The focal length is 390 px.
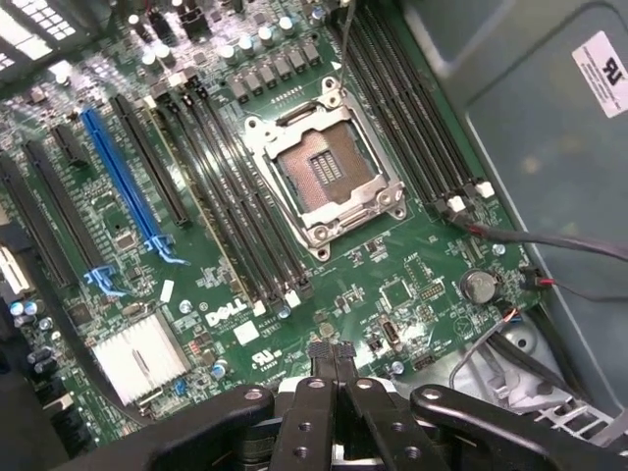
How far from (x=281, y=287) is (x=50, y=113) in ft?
0.605

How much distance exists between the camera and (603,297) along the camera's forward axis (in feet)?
0.679

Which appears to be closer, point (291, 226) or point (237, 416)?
point (237, 416)

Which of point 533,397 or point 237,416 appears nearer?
point 237,416

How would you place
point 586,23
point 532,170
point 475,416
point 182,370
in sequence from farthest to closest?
point 182,370, point 532,170, point 586,23, point 475,416

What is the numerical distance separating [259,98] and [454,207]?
140 mm

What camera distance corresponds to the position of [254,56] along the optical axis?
24.8cm

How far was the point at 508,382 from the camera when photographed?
271 mm

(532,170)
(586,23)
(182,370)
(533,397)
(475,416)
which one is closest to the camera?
(475,416)

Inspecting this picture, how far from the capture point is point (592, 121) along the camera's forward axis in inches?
6.31

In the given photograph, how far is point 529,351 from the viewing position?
0.270 metres

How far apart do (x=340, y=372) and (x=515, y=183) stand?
0.173 metres

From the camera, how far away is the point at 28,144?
0.234m

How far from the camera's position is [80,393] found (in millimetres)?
243

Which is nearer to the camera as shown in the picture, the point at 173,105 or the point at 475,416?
the point at 475,416

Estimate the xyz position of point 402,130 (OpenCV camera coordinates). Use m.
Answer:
(0.058, -0.070, 0.247)

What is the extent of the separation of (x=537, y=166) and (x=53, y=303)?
291 mm

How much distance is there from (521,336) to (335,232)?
152 millimetres

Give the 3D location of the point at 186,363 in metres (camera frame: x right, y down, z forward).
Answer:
(-0.078, 0.077, 0.239)

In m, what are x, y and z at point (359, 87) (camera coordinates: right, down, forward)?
(0.030, -0.099, 0.249)

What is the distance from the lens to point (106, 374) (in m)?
0.241

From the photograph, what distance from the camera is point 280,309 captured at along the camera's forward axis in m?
0.229

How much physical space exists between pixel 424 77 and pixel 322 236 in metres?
0.125
